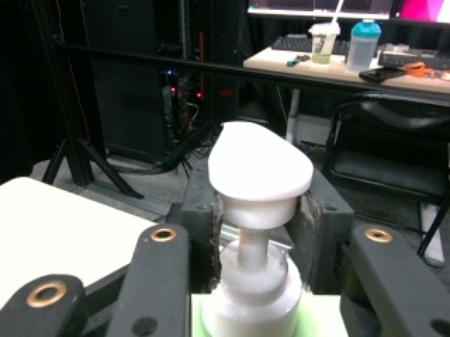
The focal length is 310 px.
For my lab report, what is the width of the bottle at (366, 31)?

74 millimetres or so.

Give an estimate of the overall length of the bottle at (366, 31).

It measures roughly 153 millimetres.

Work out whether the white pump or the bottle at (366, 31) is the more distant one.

The bottle is the farther one.

